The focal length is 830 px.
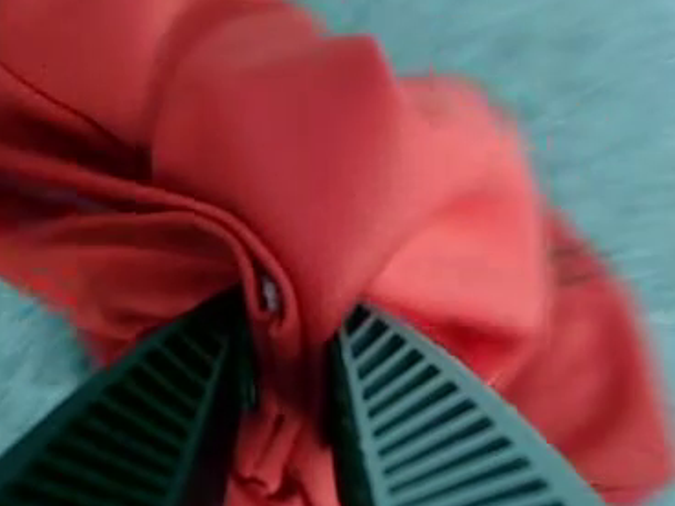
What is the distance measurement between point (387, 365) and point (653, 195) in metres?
0.190

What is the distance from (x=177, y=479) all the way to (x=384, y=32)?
0.191 metres

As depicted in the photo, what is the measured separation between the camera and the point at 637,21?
27.0 cm

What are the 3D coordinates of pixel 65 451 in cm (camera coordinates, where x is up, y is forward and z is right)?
(-2.2, 9.4, -3.0)

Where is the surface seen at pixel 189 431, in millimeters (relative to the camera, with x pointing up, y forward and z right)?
(-21, 101, -18)

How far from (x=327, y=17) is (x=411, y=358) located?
0.164 meters

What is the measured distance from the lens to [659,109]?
272mm

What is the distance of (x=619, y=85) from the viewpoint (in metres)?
0.269

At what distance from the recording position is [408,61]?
0.257 m

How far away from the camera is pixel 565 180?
10.46 inches

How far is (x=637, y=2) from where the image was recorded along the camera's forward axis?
0.270m

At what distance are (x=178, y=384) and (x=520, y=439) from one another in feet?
0.143

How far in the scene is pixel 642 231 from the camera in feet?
0.890

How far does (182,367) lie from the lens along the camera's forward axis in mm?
112

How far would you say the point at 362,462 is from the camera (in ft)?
0.312

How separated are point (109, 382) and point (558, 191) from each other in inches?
7.48

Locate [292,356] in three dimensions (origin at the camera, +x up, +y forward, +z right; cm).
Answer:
(-1.6, 13.2, -0.7)
